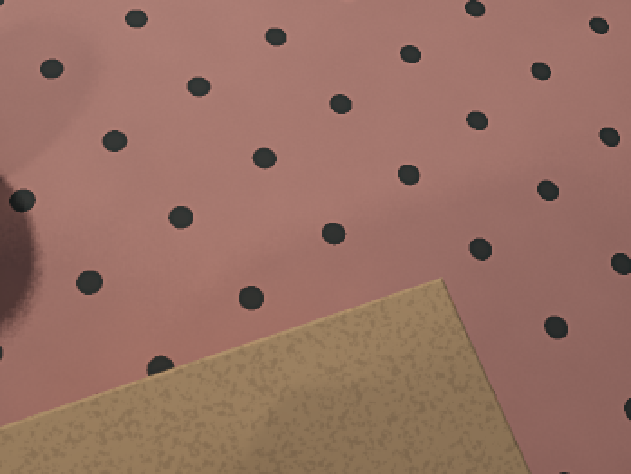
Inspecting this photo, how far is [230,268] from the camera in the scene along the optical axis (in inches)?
8.74

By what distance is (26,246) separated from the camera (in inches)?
8.54

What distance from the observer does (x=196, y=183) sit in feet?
0.756

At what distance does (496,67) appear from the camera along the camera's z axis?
26.0 centimetres

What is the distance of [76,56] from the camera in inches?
9.51

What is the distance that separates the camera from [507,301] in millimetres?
229

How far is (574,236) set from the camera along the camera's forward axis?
240mm

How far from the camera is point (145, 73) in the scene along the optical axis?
242 mm

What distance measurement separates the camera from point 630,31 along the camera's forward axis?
27.3 centimetres
